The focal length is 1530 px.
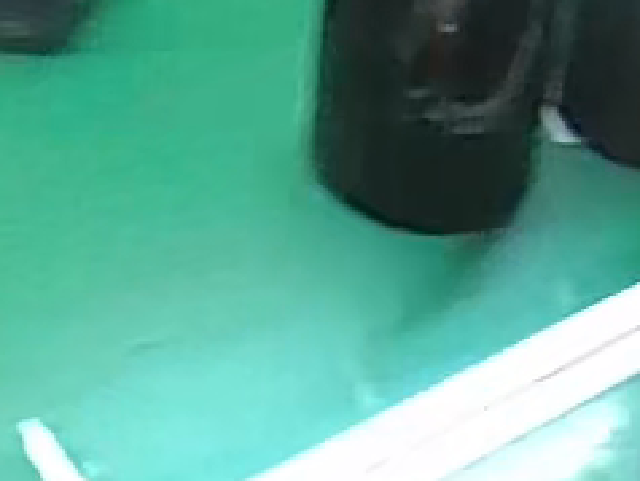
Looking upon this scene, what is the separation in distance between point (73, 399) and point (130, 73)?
0.29 metres

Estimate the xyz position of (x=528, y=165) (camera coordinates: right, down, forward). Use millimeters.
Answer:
(117, -42, 854)

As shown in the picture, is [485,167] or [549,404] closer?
[549,404]

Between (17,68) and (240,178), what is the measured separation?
0.18 m

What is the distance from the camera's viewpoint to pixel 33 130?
946 millimetres

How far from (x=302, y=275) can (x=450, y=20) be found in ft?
0.69

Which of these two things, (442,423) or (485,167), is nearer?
(442,423)

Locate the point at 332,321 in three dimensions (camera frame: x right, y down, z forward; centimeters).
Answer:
(0.7, 4.5, 86.4)

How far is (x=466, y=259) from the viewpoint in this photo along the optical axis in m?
0.87

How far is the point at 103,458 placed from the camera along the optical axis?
0.73m

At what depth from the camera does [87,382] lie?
777mm

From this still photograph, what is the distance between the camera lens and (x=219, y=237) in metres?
0.87

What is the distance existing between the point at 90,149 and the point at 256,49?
0.434 ft

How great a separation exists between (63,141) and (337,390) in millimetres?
240

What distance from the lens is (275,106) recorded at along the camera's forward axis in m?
0.95

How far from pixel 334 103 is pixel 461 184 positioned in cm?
8.3

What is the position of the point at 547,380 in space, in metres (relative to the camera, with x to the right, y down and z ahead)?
(0.111, 0.068, 0.753)

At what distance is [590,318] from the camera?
782mm

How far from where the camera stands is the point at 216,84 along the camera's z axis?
971mm

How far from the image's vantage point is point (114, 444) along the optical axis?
0.74m
